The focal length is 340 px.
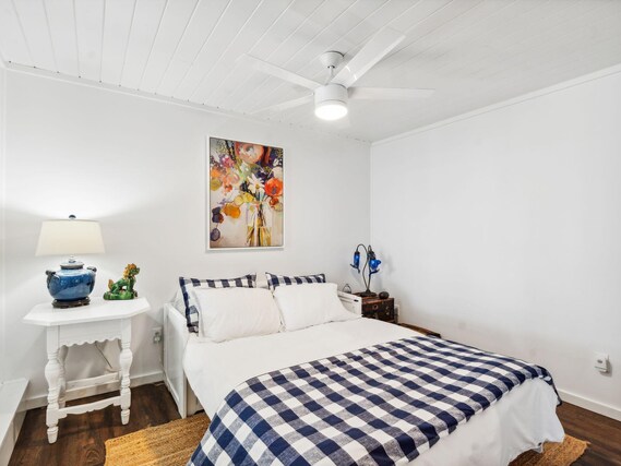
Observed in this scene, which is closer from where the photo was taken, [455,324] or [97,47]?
[97,47]

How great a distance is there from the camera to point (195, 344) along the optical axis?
227 centimetres

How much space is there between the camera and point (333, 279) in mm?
3890

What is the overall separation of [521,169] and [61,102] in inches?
142

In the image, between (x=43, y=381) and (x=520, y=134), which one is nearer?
(x=43, y=381)

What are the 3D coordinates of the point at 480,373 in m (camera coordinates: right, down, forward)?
(0.87, 0.72, 1.80)

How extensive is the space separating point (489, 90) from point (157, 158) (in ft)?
8.95

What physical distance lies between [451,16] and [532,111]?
56.2 inches

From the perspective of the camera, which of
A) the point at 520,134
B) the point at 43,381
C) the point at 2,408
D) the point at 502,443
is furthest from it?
the point at 520,134

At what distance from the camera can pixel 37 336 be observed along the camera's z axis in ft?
7.75

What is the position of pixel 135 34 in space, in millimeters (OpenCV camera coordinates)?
(-1015, -1152, 1948)

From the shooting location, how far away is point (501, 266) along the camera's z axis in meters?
3.02

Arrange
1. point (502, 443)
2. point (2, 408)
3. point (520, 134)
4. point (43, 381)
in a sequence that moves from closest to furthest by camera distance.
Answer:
1. point (502, 443)
2. point (2, 408)
3. point (43, 381)
4. point (520, 134)

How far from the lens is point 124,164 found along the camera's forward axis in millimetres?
2683

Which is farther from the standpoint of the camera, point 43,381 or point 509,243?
point 509,243

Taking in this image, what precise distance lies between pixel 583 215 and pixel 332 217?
2.17 meters

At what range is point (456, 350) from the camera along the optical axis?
2.19 meters

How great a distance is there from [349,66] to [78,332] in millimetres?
2268

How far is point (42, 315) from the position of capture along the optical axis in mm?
2021

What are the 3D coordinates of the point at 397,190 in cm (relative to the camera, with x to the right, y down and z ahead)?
(98, -48, 392)

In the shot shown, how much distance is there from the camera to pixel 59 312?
210 cm

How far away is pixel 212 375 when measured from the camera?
6.21 feet

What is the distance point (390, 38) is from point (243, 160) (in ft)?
6.34
